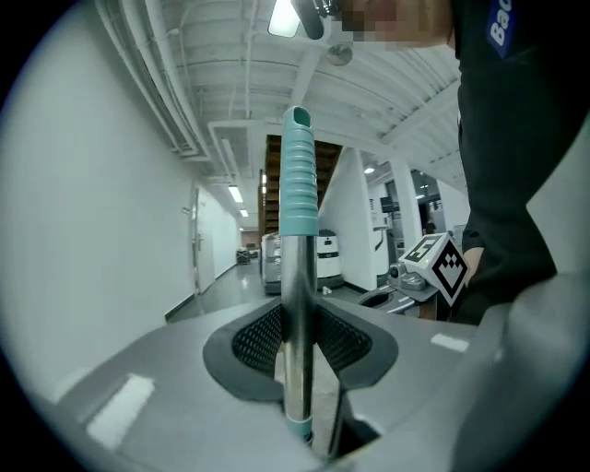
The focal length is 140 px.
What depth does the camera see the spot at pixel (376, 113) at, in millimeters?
1425 mm
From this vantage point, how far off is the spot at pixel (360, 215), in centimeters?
195.3 cm
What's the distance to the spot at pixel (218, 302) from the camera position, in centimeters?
186.7 cm
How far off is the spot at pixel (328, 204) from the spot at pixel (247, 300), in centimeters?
240.4 cm
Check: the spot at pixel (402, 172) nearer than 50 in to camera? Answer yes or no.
no
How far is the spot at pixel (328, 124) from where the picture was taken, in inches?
66.0 in
